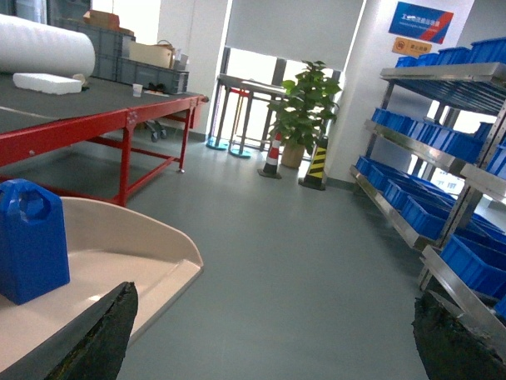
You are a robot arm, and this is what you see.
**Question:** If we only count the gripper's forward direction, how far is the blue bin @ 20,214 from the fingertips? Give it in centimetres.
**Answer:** 14 cm

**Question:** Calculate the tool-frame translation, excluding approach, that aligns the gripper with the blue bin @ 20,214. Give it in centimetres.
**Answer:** Left by 19 cm, then down by 6 cm

